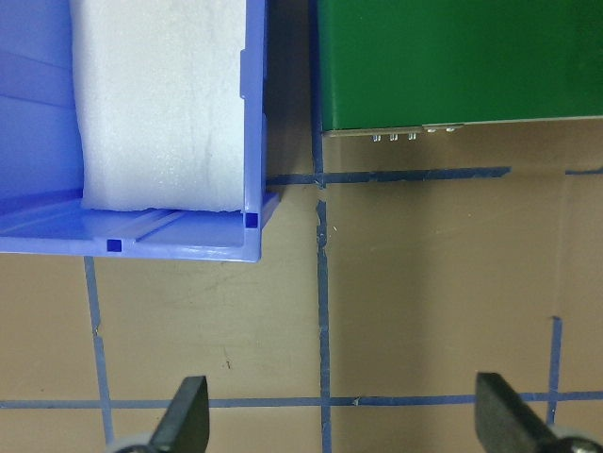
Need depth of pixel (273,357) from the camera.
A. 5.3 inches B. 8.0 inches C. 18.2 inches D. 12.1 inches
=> C
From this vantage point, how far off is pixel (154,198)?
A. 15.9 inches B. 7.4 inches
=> A
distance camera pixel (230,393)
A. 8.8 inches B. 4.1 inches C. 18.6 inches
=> C
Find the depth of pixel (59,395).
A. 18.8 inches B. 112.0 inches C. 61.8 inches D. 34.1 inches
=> A
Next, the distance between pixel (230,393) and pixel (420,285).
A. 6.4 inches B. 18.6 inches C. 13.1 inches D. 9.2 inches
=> D
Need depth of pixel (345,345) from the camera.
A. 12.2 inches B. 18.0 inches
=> B
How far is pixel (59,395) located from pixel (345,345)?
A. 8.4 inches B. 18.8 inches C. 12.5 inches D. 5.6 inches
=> C
